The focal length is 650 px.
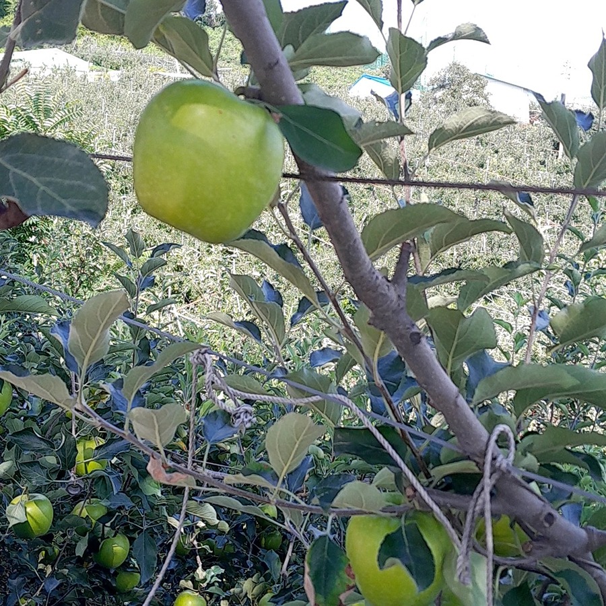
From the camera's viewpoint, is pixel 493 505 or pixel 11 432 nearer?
pixel 493 505

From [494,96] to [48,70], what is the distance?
529 cm

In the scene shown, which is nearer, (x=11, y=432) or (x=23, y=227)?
(x=11, y=432)

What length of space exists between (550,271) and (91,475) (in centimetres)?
76

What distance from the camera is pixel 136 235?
51.1 inches

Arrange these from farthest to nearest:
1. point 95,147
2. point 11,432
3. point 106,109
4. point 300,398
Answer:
point 106,109 → point 95,147 → point 11,432 → point 300,398

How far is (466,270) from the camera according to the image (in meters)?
0.52

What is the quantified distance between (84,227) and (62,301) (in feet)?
5.05

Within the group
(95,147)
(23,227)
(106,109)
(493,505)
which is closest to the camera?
(493,505)

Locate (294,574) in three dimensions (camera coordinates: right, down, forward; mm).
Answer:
(-15, 499, 1201)

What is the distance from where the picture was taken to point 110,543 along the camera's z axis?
1.12 meters

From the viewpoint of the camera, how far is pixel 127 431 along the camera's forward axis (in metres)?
0.61

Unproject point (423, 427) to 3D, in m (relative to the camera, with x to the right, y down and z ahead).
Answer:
(0.12, 0.13, 0.67)

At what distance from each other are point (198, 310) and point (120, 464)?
192 centimetres

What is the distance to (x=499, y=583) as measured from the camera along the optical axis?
2.06ft

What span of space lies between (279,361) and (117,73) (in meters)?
8.51

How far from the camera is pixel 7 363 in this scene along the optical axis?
1147mm

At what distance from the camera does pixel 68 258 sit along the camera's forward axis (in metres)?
3.32

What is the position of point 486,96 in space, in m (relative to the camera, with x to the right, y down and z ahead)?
(2.10, -2.36, 7.47)

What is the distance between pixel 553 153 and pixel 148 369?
5.95 meters

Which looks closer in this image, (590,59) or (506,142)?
(590,59)

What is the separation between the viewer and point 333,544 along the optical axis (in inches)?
23.3

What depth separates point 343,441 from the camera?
57cm
